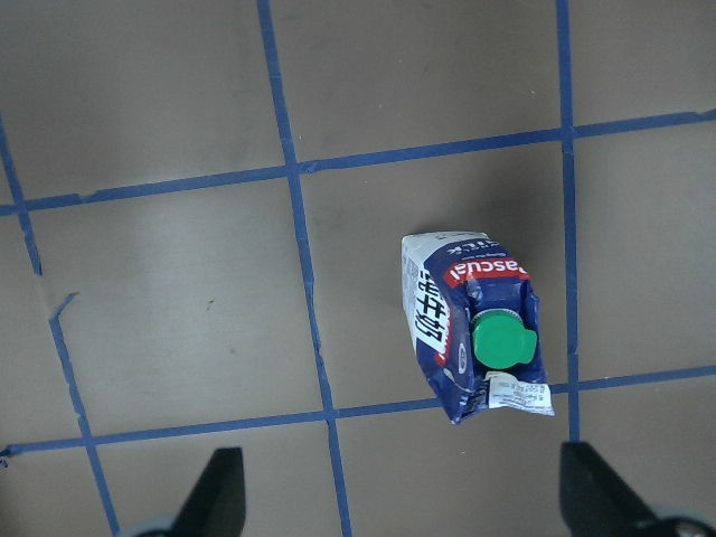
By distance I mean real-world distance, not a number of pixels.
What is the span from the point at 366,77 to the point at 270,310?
223mm

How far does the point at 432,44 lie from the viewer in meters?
0.426

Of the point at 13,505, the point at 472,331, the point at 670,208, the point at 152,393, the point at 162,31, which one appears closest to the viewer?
the point at 472,331

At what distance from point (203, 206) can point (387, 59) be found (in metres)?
0.202

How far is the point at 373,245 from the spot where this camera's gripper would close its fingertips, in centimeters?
31.9

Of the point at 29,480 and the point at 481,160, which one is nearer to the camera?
the point at 481,160

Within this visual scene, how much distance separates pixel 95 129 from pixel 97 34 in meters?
0.076

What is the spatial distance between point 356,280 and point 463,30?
229mm

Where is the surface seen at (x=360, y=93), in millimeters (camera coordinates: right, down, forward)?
(0, -147, 436)

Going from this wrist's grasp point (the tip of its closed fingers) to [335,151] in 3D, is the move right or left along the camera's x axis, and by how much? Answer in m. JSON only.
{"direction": "left", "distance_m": 0.034}

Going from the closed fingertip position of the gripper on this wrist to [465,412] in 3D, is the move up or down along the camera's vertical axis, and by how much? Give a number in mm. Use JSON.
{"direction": "down", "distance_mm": 24}

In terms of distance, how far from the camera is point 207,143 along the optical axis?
1.467ft

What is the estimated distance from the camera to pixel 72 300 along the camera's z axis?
0.484 metres

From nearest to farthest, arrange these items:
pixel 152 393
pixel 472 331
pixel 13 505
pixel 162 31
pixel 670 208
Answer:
pixel 472 331, pixel 162 31, pixel 670 208, pixel 152 393, pixel 13 505

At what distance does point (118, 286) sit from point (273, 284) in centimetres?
14.4

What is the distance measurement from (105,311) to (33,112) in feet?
0.603

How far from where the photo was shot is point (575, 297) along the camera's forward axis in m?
0.481

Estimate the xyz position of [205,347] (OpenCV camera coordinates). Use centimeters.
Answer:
(-14.7, 7.5, 49.5)

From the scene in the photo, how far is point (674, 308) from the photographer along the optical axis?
1.584 ft

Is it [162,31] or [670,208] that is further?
[670,208]

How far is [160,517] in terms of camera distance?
0.545 metres

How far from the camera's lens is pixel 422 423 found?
515mm

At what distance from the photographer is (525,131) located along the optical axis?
44.3 cm

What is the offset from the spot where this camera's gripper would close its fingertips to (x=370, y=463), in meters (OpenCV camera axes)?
(-0.001, 0.140, 0.367)

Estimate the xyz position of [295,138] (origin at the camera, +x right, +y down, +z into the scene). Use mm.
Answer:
(-55, -112, 445)

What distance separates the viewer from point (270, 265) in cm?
47.4

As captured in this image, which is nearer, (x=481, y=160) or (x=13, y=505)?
(x=481, y=160)
